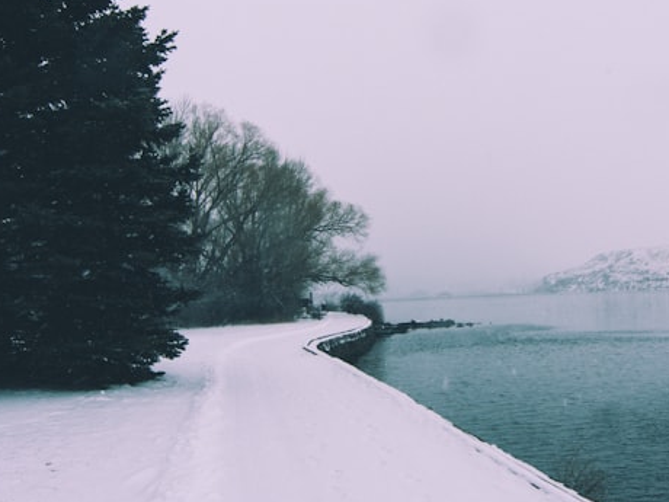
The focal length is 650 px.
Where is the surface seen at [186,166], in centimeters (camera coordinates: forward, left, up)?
(1425, 310, 185)

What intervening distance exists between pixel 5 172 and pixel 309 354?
12657 mm

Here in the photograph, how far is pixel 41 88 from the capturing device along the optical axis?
13.5 m

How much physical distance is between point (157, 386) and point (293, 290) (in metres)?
33.4

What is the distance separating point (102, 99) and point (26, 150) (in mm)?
1772

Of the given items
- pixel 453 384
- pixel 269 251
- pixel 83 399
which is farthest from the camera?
pixel 269 251

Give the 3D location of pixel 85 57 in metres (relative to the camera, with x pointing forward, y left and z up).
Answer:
(13.92, 5.13, 4.07)

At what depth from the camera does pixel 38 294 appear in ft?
43.1

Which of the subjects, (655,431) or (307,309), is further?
(307,309)

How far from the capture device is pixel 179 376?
54.2 ft

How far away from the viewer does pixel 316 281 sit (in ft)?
180

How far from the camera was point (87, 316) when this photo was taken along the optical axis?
13782mm

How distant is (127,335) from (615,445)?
11377 millimetres

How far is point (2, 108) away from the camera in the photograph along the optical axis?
43.8 ft

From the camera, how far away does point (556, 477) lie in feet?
40.8

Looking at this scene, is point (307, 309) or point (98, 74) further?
point (307, 309)

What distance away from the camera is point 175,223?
14497 millimetres

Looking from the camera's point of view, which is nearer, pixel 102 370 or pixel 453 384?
pixel 102 370

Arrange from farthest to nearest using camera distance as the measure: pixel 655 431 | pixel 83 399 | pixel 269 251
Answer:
pixel 269 251
pixel 655 431
pixel 83 399

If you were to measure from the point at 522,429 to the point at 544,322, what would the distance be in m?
62.8

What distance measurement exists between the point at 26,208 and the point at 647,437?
48.8 feet

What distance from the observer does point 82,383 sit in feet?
46.4

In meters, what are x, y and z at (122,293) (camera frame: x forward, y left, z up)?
(13.92, 4.26, -0.83)
